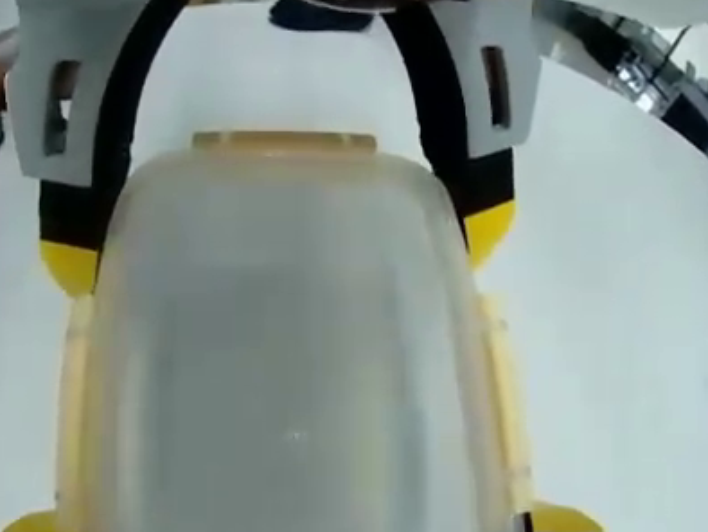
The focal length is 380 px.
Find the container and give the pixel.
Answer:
(293,426)

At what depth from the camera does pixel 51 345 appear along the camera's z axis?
0.135m

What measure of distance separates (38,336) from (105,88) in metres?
0.138

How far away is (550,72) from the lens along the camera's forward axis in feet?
1.385

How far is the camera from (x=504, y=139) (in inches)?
3.92

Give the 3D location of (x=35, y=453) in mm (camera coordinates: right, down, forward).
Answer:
(-140, 78, 108)

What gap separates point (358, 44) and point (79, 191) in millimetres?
317

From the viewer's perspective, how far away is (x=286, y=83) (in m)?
0.263

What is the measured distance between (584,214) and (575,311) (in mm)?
99

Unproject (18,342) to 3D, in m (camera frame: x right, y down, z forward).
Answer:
(-0.164, 0.030, 0.131)

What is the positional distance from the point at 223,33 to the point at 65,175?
0.993 ft

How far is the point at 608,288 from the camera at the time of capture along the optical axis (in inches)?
9.06

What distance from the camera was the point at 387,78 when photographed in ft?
0.963

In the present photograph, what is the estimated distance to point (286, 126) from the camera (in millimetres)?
234

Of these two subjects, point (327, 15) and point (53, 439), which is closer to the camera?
point (53, 439)

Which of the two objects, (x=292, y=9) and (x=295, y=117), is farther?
(x=292, y=9)

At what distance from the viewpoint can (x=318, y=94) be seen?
0.855 ft

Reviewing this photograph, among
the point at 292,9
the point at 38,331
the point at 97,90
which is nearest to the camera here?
the point at 97,90
